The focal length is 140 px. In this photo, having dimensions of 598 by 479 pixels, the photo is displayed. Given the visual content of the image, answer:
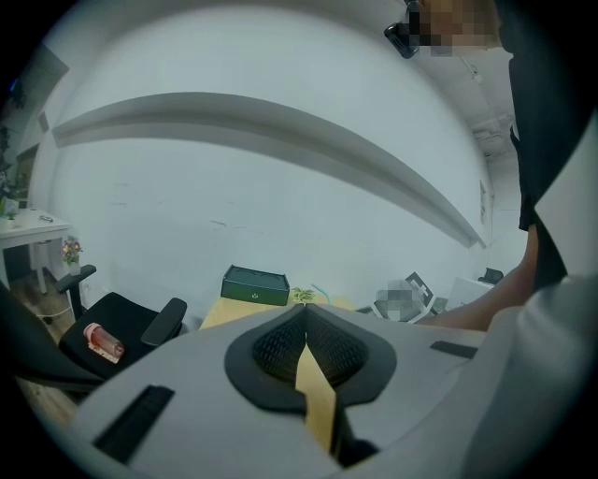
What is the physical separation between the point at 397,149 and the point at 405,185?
0.337 meters

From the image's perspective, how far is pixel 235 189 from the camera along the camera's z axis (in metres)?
0.560

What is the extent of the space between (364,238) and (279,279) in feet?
1.649

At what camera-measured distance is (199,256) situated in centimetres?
54.5

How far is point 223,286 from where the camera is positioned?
0.447 metres

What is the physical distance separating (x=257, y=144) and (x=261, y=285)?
0.609 metres

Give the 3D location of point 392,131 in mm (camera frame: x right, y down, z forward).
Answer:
(470, -544, 539)

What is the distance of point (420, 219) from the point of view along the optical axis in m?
0.870

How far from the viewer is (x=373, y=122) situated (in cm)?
50.8

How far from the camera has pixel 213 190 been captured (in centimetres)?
53.6

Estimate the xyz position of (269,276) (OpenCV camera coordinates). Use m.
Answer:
(-0.134, 0.166, 0.592)

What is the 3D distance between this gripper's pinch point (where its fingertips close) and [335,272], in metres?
0.643

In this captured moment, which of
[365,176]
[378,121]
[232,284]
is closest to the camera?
[232,284]

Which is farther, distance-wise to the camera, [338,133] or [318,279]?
[318,279]

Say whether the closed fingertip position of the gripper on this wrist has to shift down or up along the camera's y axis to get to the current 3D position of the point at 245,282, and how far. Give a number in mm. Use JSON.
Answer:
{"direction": "down", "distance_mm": 106}

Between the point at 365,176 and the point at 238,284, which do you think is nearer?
the point at 238,284

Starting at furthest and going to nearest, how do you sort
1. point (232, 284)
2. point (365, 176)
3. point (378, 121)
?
point (365, 176) → point (378, 121) → point (232, 284)

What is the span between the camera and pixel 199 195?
52.3cm

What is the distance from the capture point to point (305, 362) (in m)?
0.271

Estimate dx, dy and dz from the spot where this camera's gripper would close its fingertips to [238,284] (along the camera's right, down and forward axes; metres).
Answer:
(-0.225, 0.111, 0.350)

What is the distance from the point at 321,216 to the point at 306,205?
0.091m

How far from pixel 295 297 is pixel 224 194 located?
1.685ft

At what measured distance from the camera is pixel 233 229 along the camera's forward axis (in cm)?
57.4

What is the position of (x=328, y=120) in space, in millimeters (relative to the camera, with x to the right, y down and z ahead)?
(111, -471, 461)

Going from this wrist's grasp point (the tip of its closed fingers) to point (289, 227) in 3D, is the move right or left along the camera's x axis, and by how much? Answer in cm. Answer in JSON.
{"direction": "left", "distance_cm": 5.9}

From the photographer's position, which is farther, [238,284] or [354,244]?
[354,244]

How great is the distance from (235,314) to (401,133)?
1.100 metres
